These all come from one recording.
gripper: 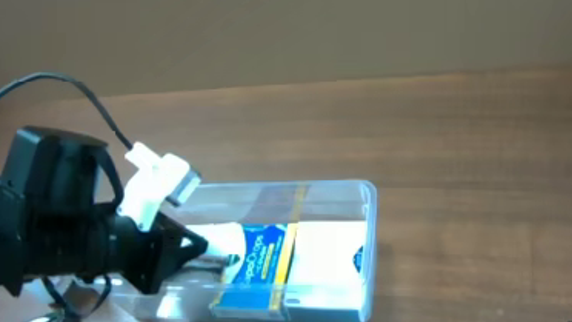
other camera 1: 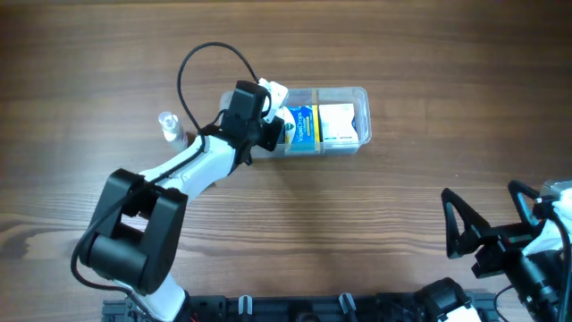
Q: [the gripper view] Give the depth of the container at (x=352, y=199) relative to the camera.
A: Approx. 0.549m.
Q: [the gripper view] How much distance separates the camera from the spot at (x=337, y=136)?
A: Approx. 0.735m.
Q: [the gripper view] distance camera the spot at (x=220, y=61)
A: Approx. 0.856m.
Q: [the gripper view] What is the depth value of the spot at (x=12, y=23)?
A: Approx. 0.897m.
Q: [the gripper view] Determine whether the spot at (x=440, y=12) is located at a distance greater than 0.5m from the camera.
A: Yes.
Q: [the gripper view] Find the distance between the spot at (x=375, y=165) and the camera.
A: Approx. 0.672m.
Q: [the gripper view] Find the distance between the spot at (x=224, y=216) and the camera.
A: Approx. 0.637m.
